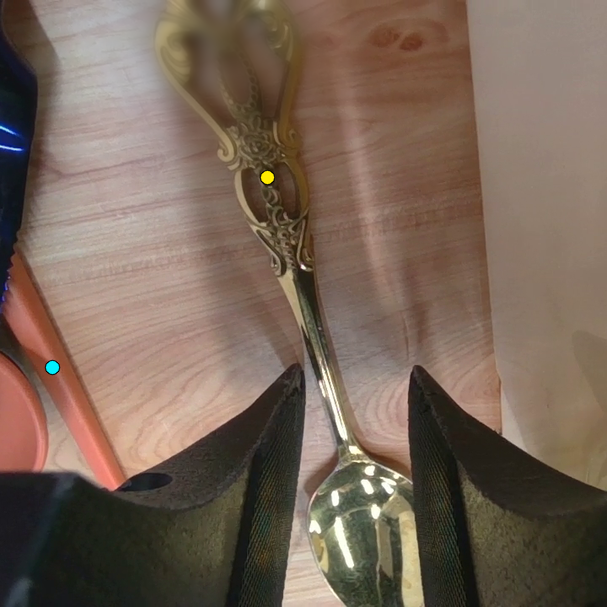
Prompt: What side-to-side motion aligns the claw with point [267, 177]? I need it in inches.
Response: left: 0.7 inches

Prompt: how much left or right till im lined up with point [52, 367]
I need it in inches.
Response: left: 3.0 inches

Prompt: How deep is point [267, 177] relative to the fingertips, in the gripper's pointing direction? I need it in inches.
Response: roughly 0.6 inches

